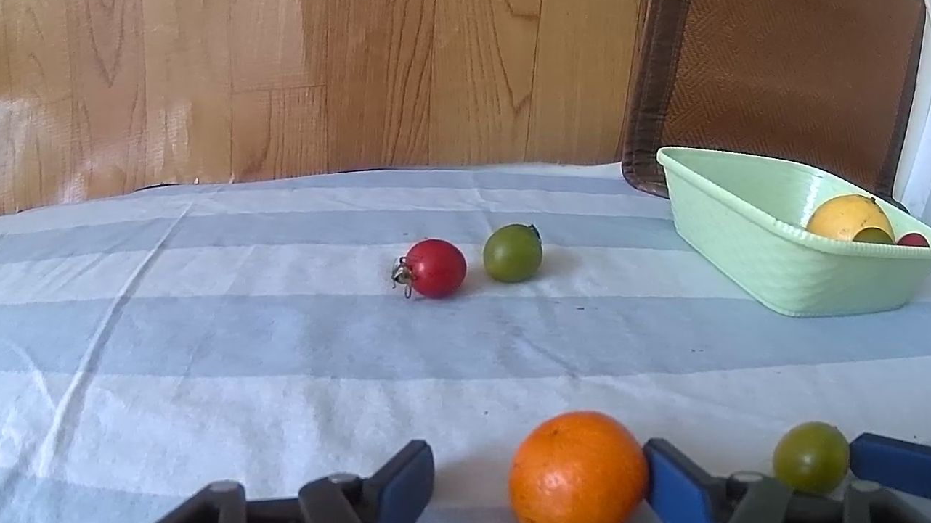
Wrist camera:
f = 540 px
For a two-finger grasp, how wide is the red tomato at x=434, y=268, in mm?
33 millimeters

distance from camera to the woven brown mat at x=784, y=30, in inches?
17.2 inches

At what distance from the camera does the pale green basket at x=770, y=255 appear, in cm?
26.3 centimeters

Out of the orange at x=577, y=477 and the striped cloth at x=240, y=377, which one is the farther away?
the striped cloth

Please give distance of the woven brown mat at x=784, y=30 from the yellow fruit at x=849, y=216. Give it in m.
0.272 meters

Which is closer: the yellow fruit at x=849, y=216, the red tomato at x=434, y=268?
the red tomato

